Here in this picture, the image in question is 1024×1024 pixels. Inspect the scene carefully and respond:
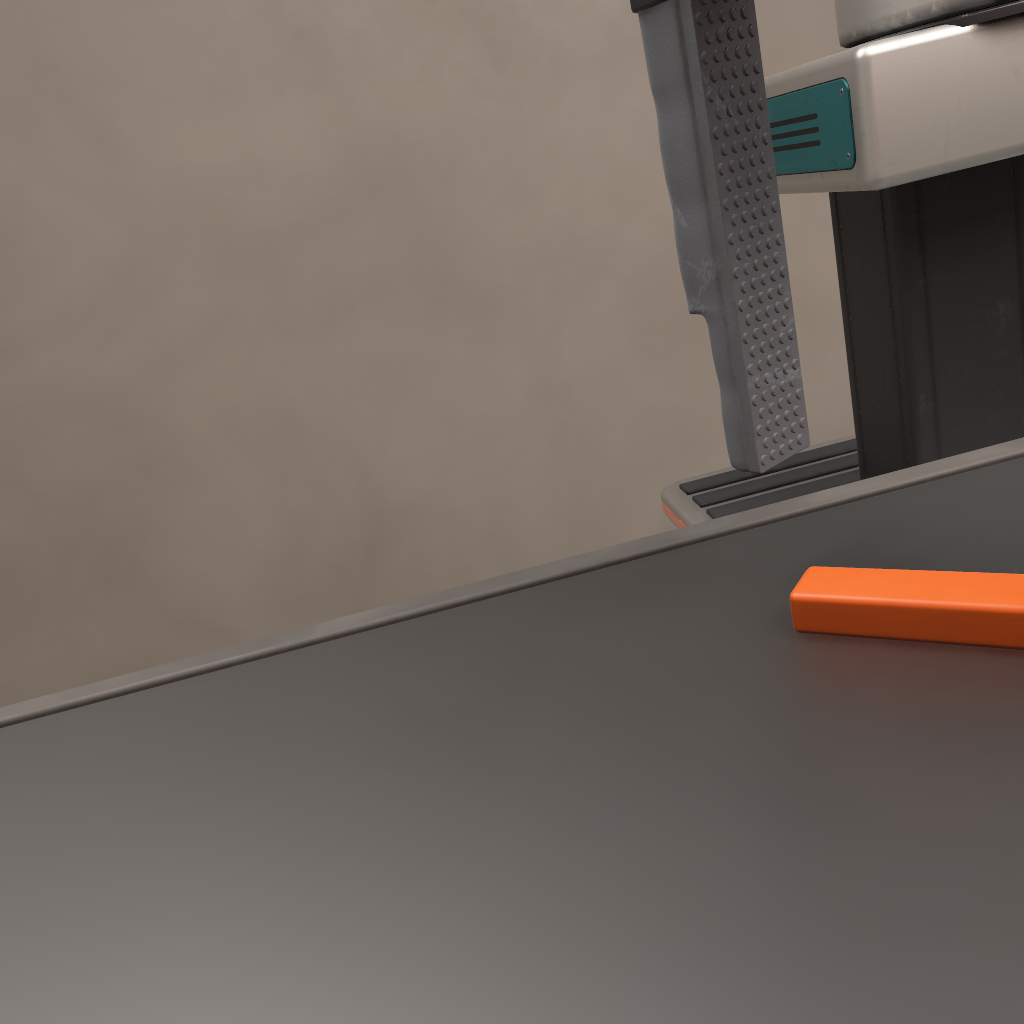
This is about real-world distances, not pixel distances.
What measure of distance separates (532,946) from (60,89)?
202.8 cm

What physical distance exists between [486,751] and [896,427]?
1.863 ft

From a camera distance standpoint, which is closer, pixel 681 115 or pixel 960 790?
pixel 960 790

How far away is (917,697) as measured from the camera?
209 millimetres

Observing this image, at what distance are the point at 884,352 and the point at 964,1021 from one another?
620 mm

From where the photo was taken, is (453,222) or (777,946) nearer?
(777,946)

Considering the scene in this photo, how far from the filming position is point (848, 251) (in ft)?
2.310

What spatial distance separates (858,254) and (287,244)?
1.464 meters

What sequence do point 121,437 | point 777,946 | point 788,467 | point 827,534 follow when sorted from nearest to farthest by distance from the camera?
1. point 777,946
2. point 827,534
3. point 788,467
4. point 121,437

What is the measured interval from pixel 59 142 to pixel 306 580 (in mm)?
1005

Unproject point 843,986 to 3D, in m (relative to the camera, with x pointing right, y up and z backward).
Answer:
(0.051, -0.073, -0.145)

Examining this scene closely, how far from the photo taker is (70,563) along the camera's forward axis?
2.060 m

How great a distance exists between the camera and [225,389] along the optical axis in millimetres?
1992

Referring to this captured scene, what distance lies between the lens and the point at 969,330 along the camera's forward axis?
2.157 ft

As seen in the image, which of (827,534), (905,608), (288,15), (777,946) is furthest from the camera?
(288,15)

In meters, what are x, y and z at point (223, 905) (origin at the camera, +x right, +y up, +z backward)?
(-0.060, -0.081, -0.196)

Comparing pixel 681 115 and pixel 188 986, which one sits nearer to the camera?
pixel 188 986

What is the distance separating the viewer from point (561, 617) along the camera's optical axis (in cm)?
28.6

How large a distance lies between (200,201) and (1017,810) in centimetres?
196.3

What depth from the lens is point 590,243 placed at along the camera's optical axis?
6.560 ft

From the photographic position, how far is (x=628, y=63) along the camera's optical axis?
6.242 ft

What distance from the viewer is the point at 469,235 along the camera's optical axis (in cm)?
196.3

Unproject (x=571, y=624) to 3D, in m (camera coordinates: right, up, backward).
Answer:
(0.018, -0.033, -0.280)
